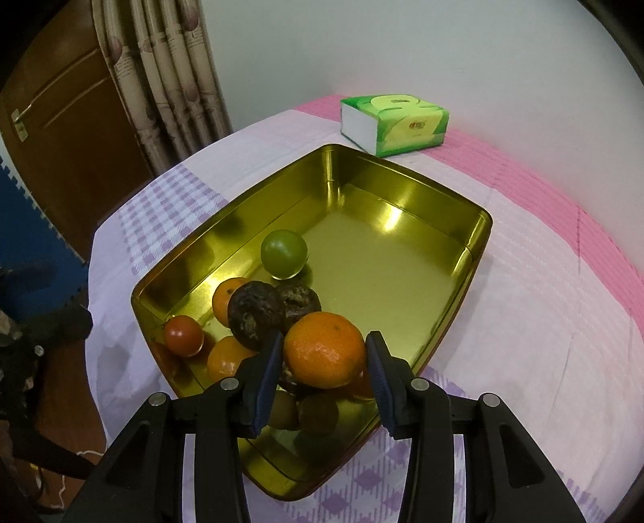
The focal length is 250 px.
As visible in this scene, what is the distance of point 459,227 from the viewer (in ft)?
0.634

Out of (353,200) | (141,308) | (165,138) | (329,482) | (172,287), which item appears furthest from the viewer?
(165,138)

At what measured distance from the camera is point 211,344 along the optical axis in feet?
0.555

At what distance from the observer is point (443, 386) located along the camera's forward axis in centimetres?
14.1

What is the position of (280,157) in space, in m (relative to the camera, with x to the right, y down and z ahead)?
(-0.059, -0.156, 0.308)

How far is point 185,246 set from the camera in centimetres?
16.7

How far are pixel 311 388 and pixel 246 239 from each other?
14.4 cm

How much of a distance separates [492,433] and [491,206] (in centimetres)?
27.0

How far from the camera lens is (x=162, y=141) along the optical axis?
0.773m

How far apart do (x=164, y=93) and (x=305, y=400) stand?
3.666ft

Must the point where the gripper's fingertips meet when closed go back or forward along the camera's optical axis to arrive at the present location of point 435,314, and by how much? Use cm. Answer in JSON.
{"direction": "forward", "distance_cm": 4.1}

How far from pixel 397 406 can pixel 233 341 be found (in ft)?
0.349

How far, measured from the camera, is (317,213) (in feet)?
0.778

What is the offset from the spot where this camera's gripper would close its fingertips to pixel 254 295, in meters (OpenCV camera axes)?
(-0.038, -0.024, 0.001)

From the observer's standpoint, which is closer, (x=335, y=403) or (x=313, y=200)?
(x=335, y=403)

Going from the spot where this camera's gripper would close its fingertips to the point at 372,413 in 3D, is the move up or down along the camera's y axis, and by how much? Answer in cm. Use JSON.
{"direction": "down", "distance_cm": 5.3}

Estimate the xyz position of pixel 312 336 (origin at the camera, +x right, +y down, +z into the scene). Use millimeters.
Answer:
(-5, 27, 103)

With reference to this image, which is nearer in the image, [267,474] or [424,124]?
[267,474]

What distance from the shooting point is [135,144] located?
0.702m

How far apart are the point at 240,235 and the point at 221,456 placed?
188mm

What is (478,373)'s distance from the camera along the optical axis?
0.142m

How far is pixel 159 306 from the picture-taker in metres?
0.169

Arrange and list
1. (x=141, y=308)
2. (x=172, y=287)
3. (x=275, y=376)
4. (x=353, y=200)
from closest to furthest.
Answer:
(x=275, y=376) < (x=141, y=308) < (x=172, y=287) < (x=353, y=200)

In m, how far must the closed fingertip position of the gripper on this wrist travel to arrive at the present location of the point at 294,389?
0.037

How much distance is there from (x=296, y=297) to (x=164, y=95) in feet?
3.457

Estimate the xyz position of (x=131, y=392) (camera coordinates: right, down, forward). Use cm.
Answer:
(-16.4, 10.3, 14.6)

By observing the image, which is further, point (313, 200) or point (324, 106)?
point (324, 106)
